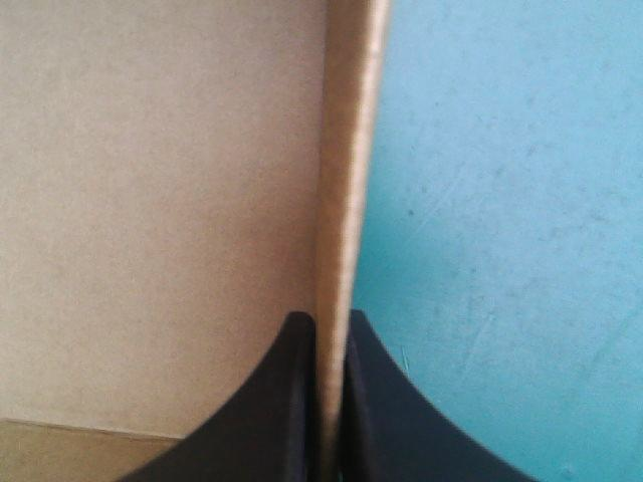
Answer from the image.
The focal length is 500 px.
1. Find the distance between the surface at x=85, y=367 and the surface at x=189, y=108.
Options: 10.4 centimetres | 7.0 centimetres
10.4 centimetres
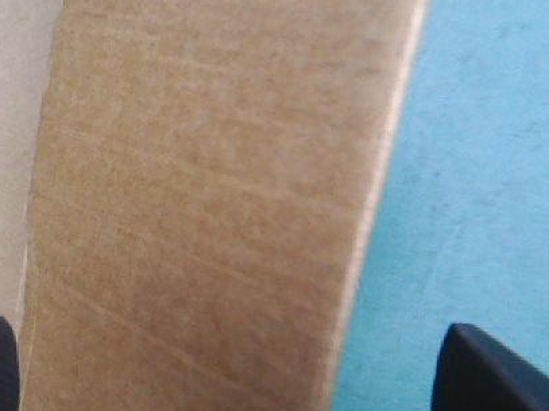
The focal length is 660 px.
2. Find the distance between the surface at x=429, y=386 and the surface at x=173, y=190.
Options: 2.7 centimetres | 5.9 centimetres | 12.9 centimetres | 1.2 centimetres
12.9 centimetres
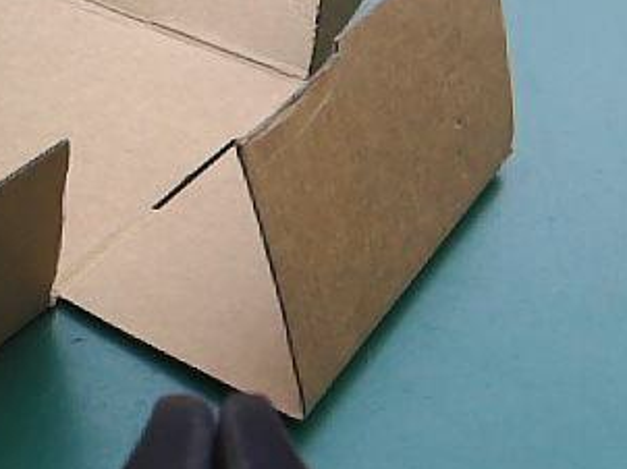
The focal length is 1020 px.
3. Find the distance between the surface at x=36, y=393 and the surface at x=44, y=245.
Options: 2.2 centimetres | 4.8 centimetres
4.8 centimetres
